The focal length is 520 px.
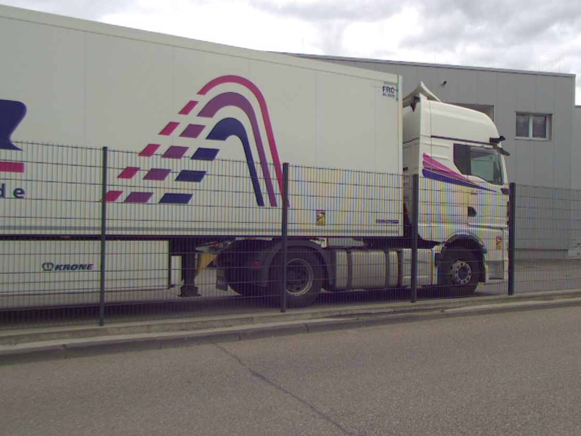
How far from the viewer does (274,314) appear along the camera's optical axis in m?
7.37

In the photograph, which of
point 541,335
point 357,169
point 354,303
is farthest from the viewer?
point 357,169

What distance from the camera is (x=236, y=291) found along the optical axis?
1051 centimetres

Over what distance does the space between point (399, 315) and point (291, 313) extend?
1.73 meters

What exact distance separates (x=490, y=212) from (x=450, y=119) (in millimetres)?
2003

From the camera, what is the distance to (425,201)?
9.89 m

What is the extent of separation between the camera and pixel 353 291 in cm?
1049

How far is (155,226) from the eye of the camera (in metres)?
7.59

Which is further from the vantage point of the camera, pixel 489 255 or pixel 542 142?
pixel 542 142

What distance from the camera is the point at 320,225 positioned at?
28.8 feet

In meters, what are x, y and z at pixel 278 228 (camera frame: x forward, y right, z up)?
(8.44, -0.19, -0.17)

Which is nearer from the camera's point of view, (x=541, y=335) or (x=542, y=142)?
(x=541, y=335)

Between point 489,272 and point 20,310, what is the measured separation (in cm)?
861

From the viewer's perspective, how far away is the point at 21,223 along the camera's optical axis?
270 inches

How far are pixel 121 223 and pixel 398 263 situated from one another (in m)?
4.89

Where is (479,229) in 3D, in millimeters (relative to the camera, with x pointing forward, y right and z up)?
(10402, 3817, -227)

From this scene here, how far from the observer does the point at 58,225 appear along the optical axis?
7.06 meters

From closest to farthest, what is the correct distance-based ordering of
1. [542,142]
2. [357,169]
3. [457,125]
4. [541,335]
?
1. [541,335]
2. [357,169]
3. [457,125]
4. [542,142]

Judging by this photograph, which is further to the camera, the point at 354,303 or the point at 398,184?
the point at 398,184

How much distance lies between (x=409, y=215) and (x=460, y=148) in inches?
107

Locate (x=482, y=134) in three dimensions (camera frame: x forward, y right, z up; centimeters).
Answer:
(1063, 396, 164)

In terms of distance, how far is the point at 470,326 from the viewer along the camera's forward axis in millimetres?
7476

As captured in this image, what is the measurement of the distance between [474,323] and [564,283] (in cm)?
637
